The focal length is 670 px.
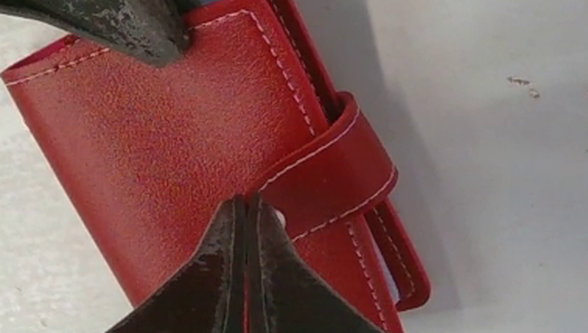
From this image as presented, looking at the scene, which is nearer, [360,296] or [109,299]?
[360,296]

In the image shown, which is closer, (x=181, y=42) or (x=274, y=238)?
(x=274, y=238)

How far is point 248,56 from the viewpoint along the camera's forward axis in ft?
0.45

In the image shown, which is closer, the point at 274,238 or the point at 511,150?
the point at 274,238

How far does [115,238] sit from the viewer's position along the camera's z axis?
16.7 centimetres

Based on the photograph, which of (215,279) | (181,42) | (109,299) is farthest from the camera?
(109,299)

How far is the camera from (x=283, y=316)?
0.08m

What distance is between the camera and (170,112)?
148 mm

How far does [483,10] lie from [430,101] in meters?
0.02

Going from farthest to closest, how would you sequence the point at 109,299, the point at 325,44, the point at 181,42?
the point at 109,299
the point at 325,44
the point at 181,42

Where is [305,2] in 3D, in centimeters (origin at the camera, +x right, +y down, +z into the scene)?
(0.3, -3.8, 15.6)

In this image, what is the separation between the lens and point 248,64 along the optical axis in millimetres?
139

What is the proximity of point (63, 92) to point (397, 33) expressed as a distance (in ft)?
0.26

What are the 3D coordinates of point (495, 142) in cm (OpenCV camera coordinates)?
(4.8, -0.6, 16.3)

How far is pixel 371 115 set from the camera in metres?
0.17

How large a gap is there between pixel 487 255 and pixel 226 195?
71mm

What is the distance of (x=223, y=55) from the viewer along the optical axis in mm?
139

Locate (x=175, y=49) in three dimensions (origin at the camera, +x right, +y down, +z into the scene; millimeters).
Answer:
(-24, -24, 135)

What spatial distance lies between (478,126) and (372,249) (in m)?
0.04

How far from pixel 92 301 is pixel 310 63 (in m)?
0.10

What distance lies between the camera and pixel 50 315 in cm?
21.2

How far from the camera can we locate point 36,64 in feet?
0.49

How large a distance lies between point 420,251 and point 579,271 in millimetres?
39
